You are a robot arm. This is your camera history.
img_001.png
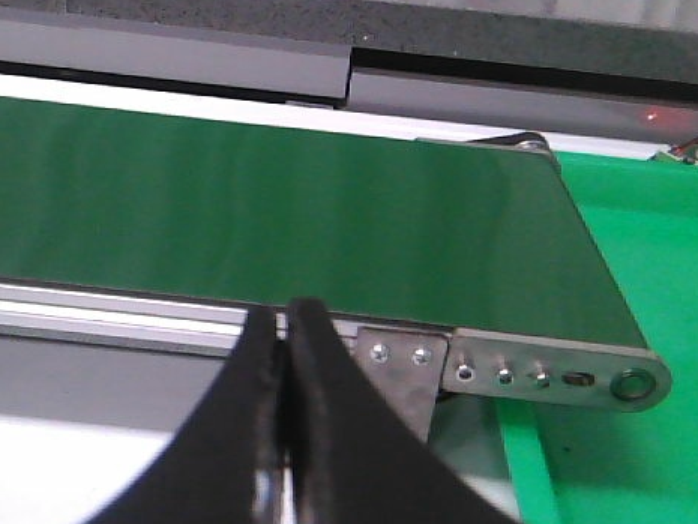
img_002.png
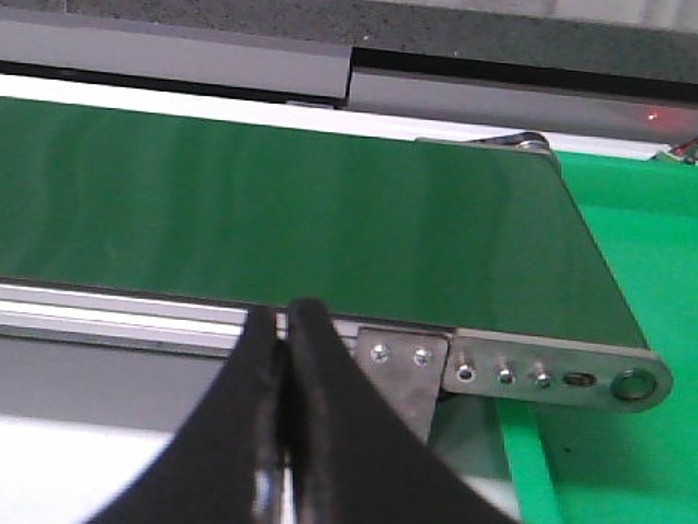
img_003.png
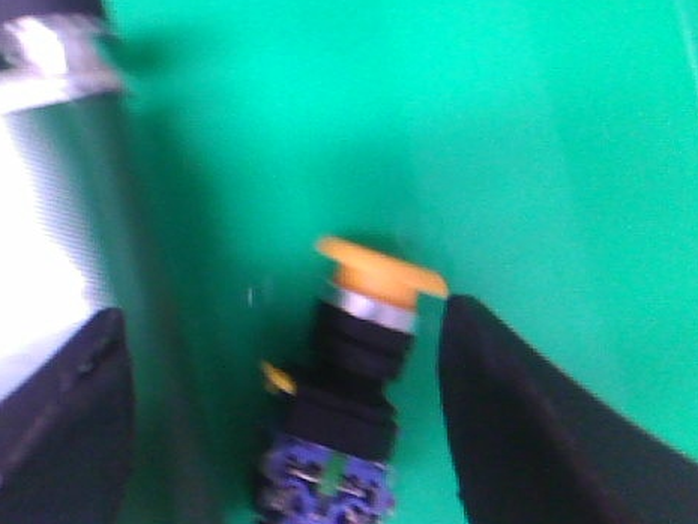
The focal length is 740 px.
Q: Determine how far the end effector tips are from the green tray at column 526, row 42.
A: Approximately 17.4 centimetres.
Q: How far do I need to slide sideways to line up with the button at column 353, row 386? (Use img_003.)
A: 1.7 centimetres right.
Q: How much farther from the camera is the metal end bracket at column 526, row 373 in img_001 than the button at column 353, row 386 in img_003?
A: 6.9 centimetres.
